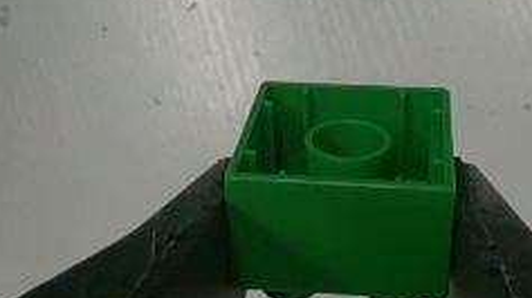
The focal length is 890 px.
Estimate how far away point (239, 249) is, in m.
0.128
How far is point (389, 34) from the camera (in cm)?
35.5
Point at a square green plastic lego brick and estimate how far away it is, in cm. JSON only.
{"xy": [342, 171], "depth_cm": 13.0}
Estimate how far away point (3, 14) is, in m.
0.377
